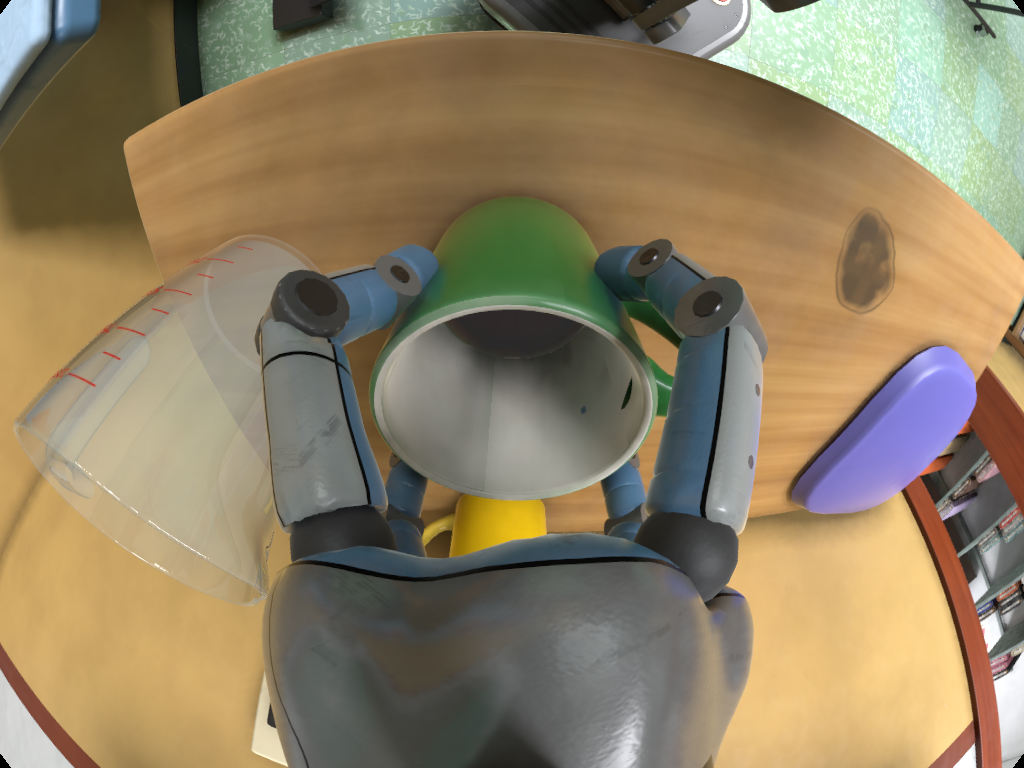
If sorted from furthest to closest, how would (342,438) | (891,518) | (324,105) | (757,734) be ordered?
(891,518) > (757,734) > (324,105) > (342,438)

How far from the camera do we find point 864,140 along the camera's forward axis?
0.10 m

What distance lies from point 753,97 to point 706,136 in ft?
0.10

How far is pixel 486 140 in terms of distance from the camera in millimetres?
133

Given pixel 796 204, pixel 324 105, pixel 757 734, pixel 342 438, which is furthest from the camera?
pixel 757 734

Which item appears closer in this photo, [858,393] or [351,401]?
[351,401]

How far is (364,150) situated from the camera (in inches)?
5.25

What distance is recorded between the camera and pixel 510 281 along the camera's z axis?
3.17 inches

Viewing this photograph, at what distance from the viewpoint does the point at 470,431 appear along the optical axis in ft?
0.47

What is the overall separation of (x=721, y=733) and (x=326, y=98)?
0.721ft

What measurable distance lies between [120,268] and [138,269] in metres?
0.06

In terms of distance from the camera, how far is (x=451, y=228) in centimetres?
14.0

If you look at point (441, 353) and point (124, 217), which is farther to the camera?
point (124, 217)

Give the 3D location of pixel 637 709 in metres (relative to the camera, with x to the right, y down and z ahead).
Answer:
(0.011, 0.027, 0.022)

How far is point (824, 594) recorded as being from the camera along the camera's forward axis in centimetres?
27.7

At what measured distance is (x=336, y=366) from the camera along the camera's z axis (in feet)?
0.18

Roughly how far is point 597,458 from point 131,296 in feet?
3.55

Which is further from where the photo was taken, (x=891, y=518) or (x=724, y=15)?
(x=724, y=15)

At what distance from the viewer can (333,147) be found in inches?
5.16

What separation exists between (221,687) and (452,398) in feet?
1.26

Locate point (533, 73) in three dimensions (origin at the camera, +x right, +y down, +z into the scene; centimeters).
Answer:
(0.8, -12.0, 11.3)

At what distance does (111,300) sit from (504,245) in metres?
1.02

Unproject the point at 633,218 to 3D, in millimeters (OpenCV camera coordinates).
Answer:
(54, -74, 154)
